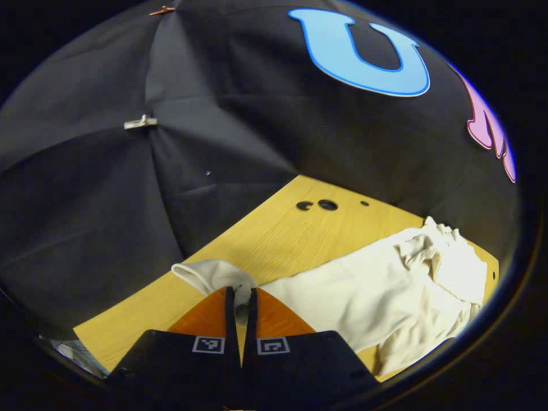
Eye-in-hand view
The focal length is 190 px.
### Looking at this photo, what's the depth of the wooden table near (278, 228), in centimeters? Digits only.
38.1

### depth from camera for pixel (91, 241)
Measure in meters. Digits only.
0.329

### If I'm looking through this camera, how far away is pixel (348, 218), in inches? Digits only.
16.9

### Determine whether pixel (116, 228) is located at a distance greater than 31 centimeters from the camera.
Yes.

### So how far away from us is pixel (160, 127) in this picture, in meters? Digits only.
0.423

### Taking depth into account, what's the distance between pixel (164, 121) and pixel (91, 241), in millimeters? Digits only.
481

